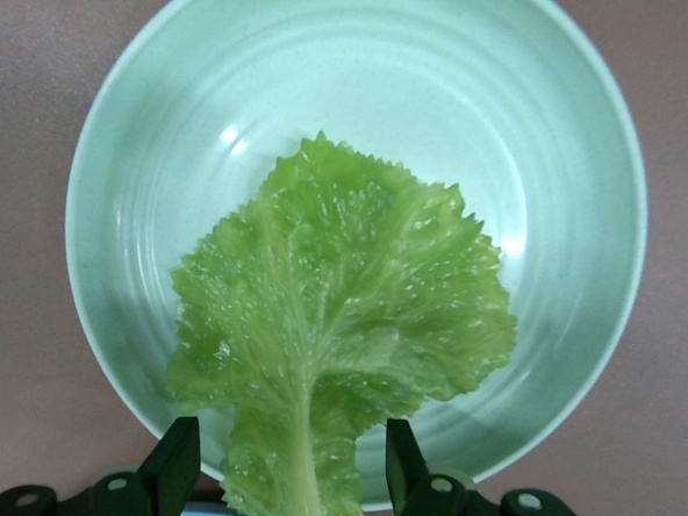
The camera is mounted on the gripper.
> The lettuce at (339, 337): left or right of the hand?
Right.
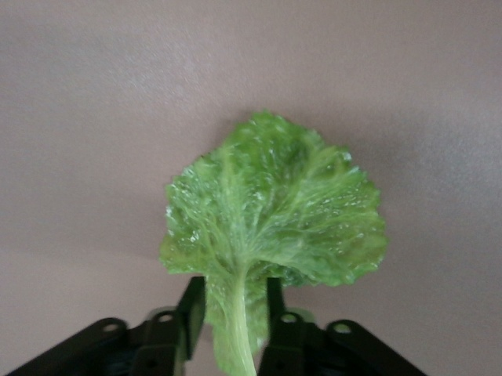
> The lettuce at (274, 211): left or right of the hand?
Right.
